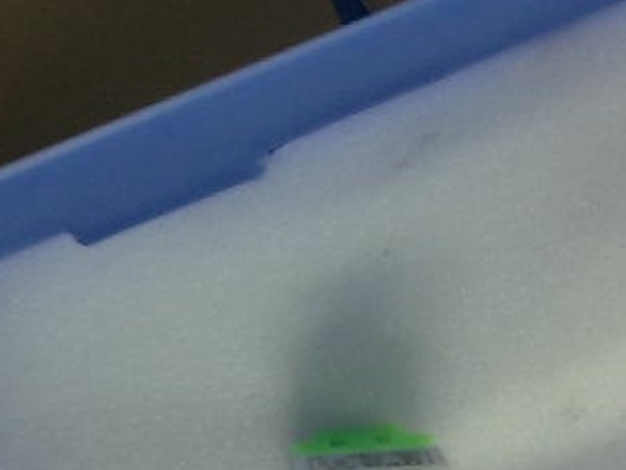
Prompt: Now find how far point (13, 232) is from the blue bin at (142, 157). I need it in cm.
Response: 2.4

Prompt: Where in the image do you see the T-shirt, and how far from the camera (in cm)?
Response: not in the image

